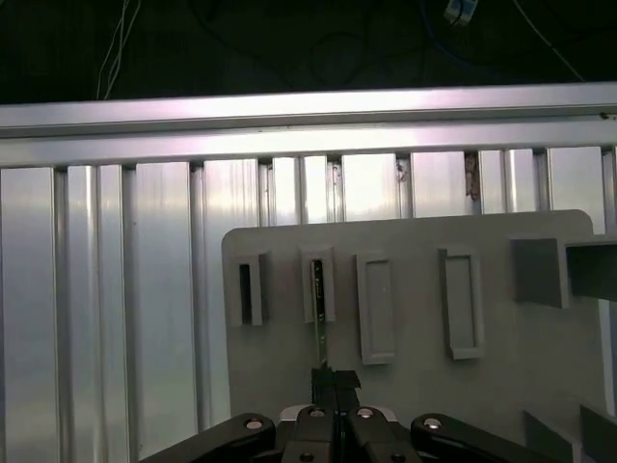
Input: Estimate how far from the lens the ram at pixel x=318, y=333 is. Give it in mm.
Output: Approx. 205 millimetres.
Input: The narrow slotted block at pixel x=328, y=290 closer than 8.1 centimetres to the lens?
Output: No.
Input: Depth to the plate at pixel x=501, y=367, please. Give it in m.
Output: Approx. 0.209 metres.
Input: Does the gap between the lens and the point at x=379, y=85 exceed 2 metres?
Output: No.
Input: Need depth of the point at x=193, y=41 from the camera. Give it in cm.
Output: Approx. 105.2 centimetres.
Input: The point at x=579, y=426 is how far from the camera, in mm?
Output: Approx. 207 millimetres.
